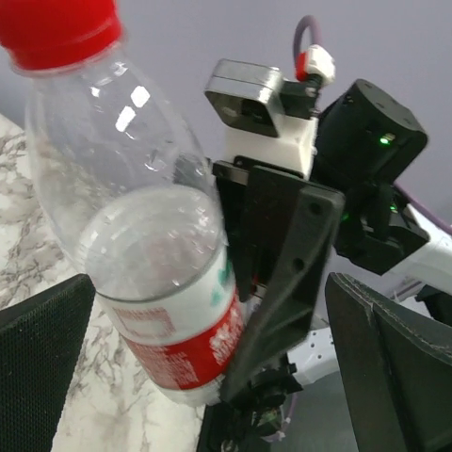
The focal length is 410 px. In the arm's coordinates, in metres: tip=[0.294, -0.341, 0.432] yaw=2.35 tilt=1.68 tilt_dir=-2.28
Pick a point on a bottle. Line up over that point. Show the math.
Bottle: at (125, 192)
Spot straight below the gripper: (187, 301)
Gap right in the image ≈ -0.042 m
Gap up in the image ≈ 0.003 m
Image right, in the arm's axes = (cos(yaw), sin(yaw)) = (cos(2.35), sin(2.35)) = (-0.703, 0.711)
Image up, in the arm's axes = (-sin(yaw), cos(yaw)) = (-0.711, -0.703)
Move = gap right × image right + gap up × image up = -0.042 × (-0.703, 0.711) + 0.003 × (-0.711, -0.703) = (0.027, -0.032) m
Target = tip + move = (0.294, -0.341) + (0.027, -0.032) = (0.321, -0.373) m
Length of the move = √(0.027² + (-0.032)²) = 0.042 m
Lined up to begin with (within 0.02 m)? 0.042 ≥ 0.02, so no
